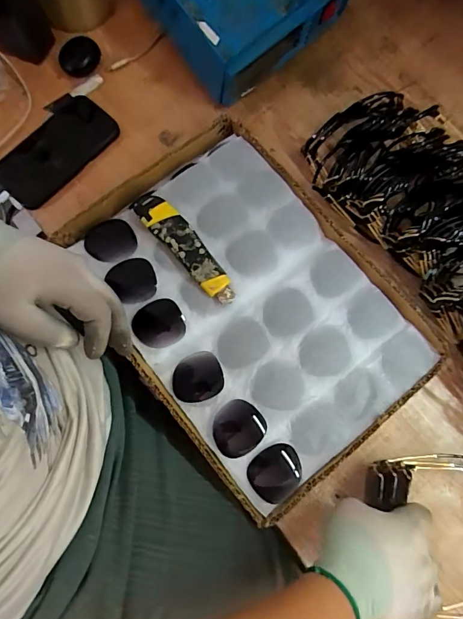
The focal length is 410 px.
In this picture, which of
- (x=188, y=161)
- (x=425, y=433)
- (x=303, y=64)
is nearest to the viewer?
(x=425, y=433)

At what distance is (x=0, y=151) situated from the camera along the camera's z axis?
560mm

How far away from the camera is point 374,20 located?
2.020ft

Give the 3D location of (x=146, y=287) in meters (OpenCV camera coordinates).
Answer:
(-0.105, -0.027, 0.517)

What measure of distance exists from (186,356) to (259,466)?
152mm

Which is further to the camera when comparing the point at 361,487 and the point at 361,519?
the point at 361,487

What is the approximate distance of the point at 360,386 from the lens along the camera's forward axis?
1.469 feet

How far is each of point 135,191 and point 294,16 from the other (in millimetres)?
297

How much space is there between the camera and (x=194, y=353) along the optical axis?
47.1 cm

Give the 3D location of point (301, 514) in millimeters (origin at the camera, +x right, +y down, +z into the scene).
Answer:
(80, 230, 451)

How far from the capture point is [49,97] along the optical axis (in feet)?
1.867

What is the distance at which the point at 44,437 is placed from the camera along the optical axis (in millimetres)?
319

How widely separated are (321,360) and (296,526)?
0.184 meters

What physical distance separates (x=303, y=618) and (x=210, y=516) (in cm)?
14.1

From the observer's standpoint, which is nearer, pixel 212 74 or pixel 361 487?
pixel 361 487

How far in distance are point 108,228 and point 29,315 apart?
0.224 metres

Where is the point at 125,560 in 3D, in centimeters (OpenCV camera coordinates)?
(-9.9, 23.8, 38.7)

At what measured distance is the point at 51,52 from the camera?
0.579 m

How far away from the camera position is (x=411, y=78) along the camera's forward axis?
23.34 inches

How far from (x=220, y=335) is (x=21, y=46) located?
48.7 cm

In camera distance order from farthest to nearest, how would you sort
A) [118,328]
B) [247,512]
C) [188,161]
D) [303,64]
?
[303,64] → [188,161] → [247,512] → [118,328]

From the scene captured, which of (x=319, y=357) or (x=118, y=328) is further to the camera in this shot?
(x=319, y=357)

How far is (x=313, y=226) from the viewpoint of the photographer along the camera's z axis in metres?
0.496
